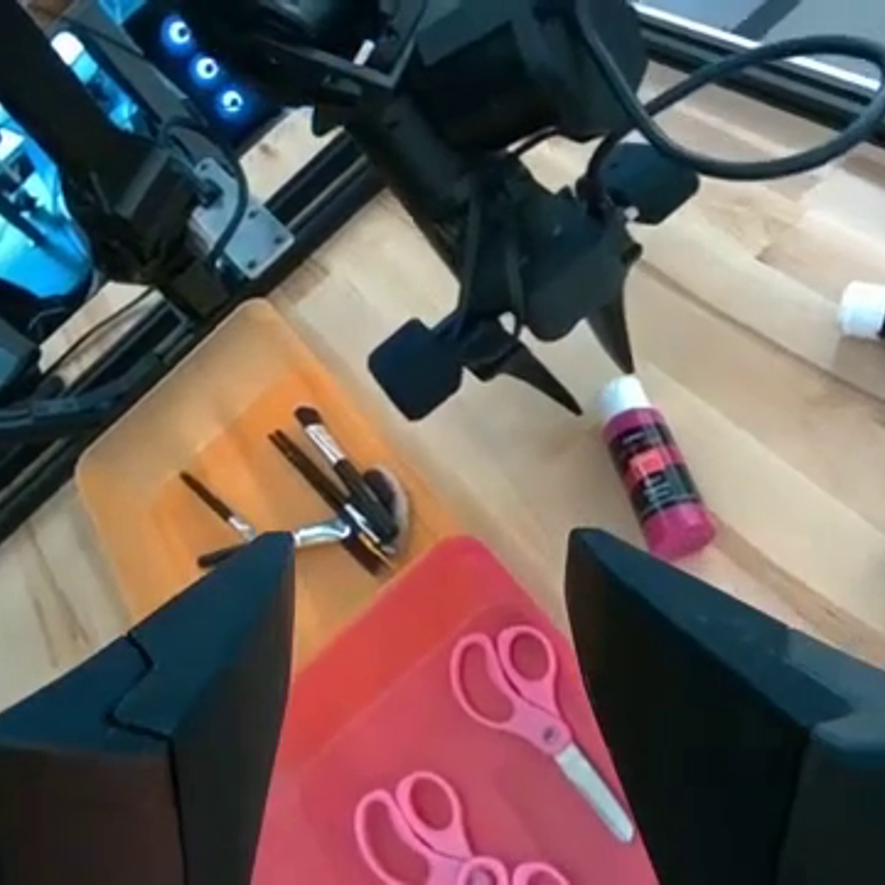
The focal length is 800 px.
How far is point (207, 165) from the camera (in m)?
0.67
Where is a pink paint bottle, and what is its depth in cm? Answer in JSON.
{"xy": [677, 524], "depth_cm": 38.6}
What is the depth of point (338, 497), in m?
0.52
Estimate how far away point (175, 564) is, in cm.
56.5
